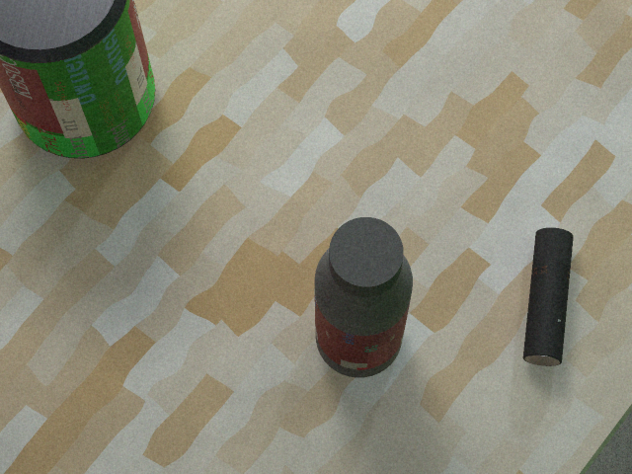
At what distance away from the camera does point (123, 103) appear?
2.104 feet

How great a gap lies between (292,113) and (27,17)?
15.9 centimetres

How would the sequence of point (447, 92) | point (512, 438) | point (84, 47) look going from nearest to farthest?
point (84, 47), point (512, 438), point (447, 92)

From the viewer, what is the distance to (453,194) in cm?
66.9

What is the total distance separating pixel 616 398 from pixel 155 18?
309 millimetres

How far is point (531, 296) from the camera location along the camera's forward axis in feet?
2.087

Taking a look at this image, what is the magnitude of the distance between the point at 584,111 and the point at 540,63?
3.5 centimetres

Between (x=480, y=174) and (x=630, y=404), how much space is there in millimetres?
136

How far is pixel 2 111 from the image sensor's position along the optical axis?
68.7 cm

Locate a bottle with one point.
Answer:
(361, 298)

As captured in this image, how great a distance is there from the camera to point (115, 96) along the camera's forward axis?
24.76 inches

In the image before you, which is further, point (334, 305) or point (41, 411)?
point (41, 411)

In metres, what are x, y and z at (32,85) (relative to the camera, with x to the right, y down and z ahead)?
(-0.128, -0.069, 0.600)

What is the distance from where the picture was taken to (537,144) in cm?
67.9

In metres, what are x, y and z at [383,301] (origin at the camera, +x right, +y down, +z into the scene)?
(0.028, 0.027, 0.548)

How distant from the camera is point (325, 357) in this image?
63.1 cm

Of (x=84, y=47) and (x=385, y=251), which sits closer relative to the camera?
(x=385, y=251)

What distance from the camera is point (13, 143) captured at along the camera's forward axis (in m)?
0.680
